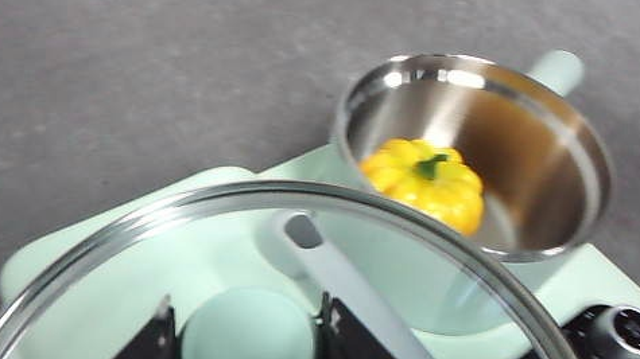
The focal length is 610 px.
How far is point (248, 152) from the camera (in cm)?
51.8
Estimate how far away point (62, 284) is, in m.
0.17
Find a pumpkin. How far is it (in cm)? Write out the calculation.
Position in the image: (426, 182)
Endpoints: (378, 151), (484, 204)
Span in pixels = sqrt((484 - 378)^2 + (204 - 151)^2) = 119 px
True span ≈ 7.4 cm
Distance from the camera = focal length * true span / span in pixels = 610 * 7.4 / 119 = 37.9 cm
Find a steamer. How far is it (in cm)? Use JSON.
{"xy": [537, 142], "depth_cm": 39.8}
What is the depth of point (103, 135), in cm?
51.4
